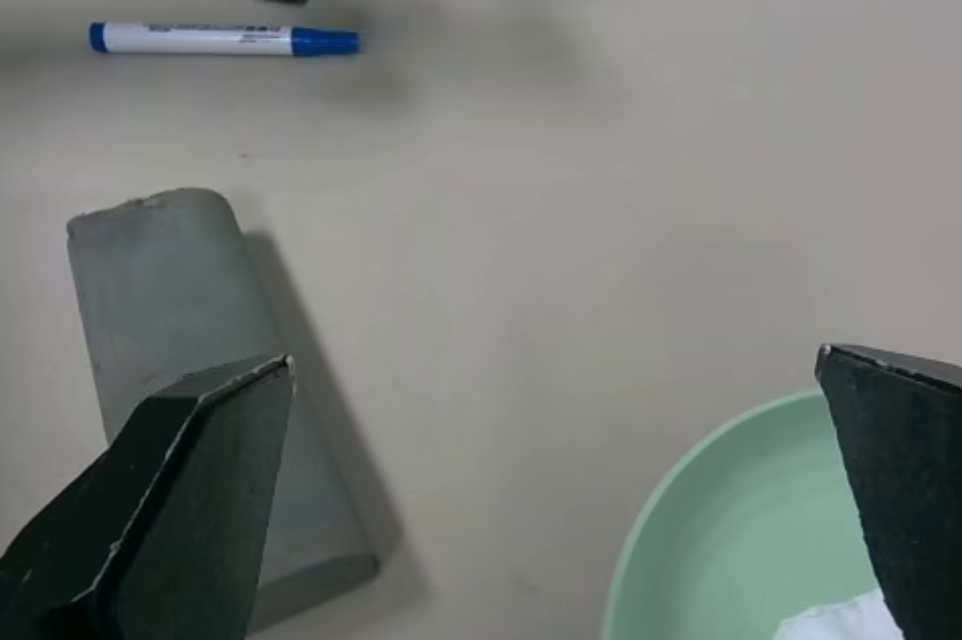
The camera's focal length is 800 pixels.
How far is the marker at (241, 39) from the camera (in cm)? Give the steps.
Real span: about 12.1 cm
Endpoints: (89, 37), (358, 42)
Span in the image = sqrt((358 - 89)^2 + (42 - 37)^2) = 269 px
Distance from the camera = focal length * real span / span in the image = 800 * 12.1 / 269 = 36.0 cm
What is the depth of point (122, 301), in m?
0.252
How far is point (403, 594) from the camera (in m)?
0.217
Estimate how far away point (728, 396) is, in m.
0.260
